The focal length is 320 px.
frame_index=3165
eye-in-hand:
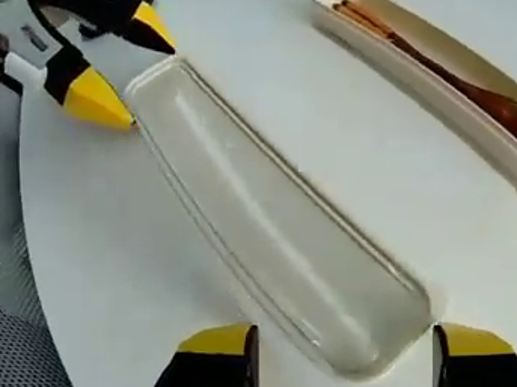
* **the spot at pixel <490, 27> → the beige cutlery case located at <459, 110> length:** 16.0 centimetres
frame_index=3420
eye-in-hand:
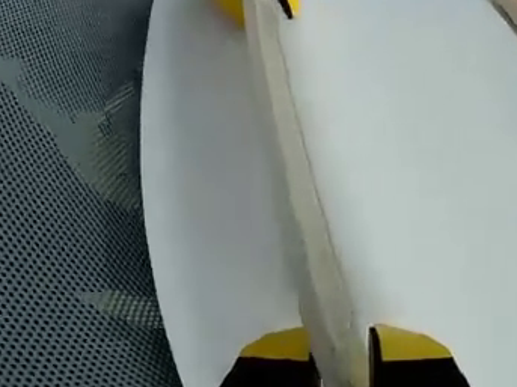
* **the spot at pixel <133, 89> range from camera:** 24.8 centimetres
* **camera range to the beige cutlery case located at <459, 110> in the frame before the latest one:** 15.0 centimetres
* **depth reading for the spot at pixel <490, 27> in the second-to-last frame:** 21.1 centimetres
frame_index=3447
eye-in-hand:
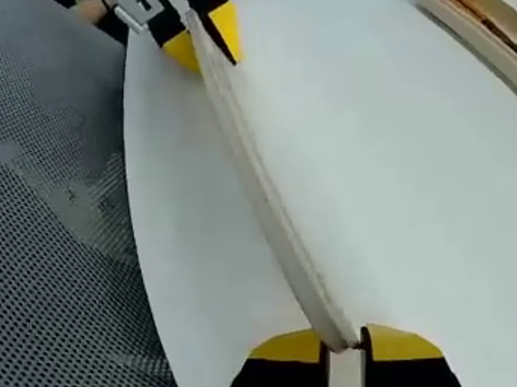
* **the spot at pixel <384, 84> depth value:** 18.6 centimetres
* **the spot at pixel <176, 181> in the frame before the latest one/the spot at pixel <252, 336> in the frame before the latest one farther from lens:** the spot at pixel <176, 181> in the frame before the latest one
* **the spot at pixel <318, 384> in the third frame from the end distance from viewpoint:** 11.4 centimetres
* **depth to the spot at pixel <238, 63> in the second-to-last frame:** 19.3 centimetres
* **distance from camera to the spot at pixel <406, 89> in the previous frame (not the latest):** 15.6 centimetres
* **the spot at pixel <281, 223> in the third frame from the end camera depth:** 15.3 centimetres
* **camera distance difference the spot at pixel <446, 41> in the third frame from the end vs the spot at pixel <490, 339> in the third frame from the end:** 10.4 centimetres
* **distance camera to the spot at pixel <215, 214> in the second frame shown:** 16.2 centimetres
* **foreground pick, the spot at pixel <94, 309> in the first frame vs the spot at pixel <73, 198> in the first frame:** the spot at pixel <94, 309> in the first frame
